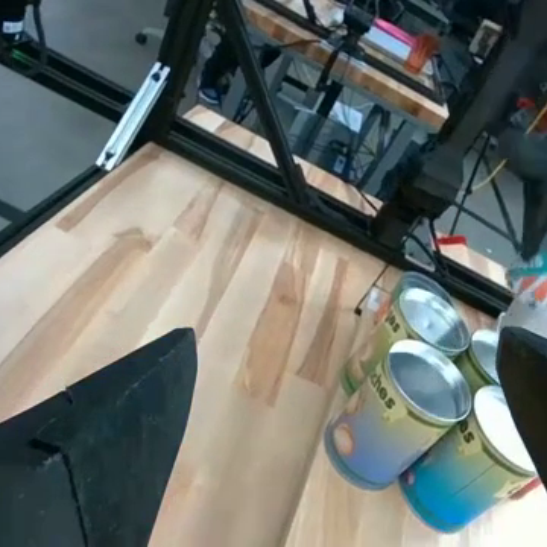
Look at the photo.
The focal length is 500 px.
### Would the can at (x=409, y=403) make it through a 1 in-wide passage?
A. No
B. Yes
A

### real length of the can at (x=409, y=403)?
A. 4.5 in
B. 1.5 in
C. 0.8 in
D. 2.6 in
A

